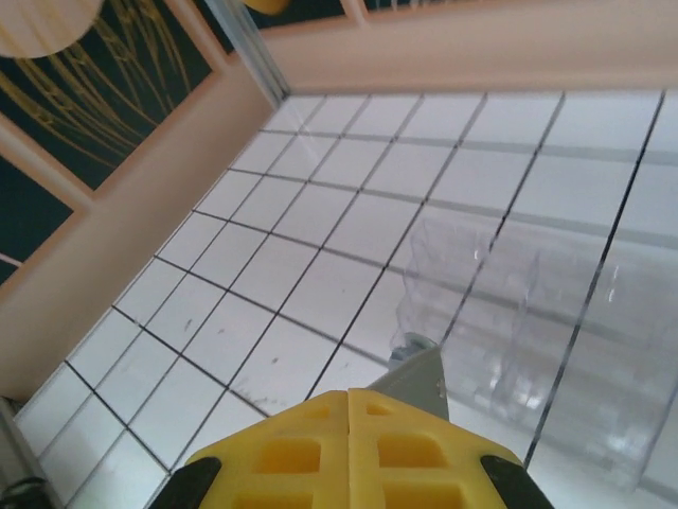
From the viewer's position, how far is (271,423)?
7.5 centimetres

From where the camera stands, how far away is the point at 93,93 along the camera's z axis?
25.05 inches

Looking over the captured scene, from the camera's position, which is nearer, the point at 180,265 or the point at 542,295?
the point at 542,295

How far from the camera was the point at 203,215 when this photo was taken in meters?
0.698

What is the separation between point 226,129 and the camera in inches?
32.07

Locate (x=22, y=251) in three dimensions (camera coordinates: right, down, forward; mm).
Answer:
(-466, -10, 611)

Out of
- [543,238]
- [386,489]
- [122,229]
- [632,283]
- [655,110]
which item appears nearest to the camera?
[386,489]

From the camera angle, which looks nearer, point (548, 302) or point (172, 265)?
point (548, 302)

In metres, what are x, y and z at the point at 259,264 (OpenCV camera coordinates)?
(-0.108, 0.008, 0.567)

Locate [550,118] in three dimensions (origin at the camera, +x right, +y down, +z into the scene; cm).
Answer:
(25.6, -17.0, 50.2)

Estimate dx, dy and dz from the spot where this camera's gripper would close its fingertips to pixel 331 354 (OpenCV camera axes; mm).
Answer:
(-10, 65, 343)

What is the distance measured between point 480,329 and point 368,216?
21.1 centimetres

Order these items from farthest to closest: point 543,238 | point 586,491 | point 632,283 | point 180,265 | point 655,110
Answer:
point 180,265 > point 655,110 > point 543,238 > point 632,283 > point 586,491

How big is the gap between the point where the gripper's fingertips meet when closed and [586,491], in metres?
0.286

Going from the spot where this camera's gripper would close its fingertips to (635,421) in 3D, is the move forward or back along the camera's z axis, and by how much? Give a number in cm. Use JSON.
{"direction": "forward", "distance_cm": 20.3}

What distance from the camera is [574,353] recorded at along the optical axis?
340mm

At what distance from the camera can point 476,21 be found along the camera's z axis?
0.544 m

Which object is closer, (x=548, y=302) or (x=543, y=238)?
(x=548, y=302)

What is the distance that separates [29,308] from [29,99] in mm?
305

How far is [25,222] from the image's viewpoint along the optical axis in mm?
606

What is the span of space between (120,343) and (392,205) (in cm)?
42.7

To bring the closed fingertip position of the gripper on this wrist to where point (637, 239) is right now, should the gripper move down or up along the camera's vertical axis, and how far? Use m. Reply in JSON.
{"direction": "up", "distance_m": 0.052}

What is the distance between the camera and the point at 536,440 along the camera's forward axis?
0.315 m

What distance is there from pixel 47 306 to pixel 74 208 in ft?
0.524

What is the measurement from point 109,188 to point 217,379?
401 mm

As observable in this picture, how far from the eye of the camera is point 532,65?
547mm

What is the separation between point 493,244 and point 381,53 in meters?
0.404
